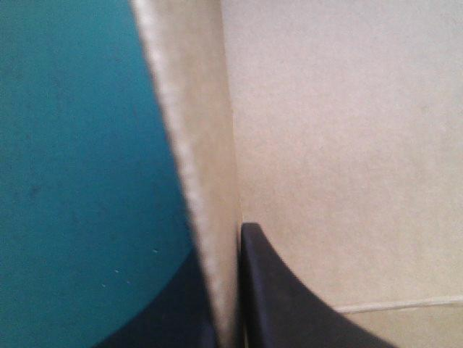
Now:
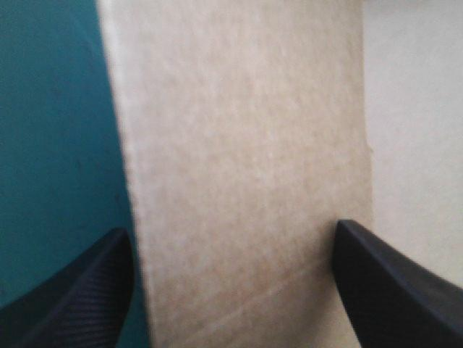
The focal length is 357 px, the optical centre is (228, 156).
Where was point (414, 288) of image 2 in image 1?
on the gripper
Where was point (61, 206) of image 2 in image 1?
[118, 147]
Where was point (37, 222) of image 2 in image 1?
[99, 162]
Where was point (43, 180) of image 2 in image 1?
[104, 127]
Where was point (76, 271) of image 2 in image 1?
on the gripper
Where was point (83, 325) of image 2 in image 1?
on the gripper
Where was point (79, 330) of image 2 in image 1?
on the gripper
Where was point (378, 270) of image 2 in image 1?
on the gripper
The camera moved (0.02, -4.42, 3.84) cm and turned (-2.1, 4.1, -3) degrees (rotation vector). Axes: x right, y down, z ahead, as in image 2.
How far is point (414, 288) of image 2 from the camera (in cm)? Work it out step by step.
In image 1: it moves with the camera, so can't triangulate
Depth by eye ≈ 7.7 cm
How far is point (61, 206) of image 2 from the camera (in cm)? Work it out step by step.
In image 1: (118, 147)
Lens distortion: small
Corrected for the turn = (118, 147) rotated by (2.1, -4.1, 3) degrees = (90, 127)
Shift in y = 127 - 206 = -79 px
Pixels from centre = 127 - 156 = -29 px
Depth = (focal length × move down - pixels from centre × move ahead) / shift = (357 × (-4.42) - (-29) × 3.84) / (-79) = (-1577.94 - (-111.36)) / (-79) = -1466.58 / (-79) = 18.6 cm
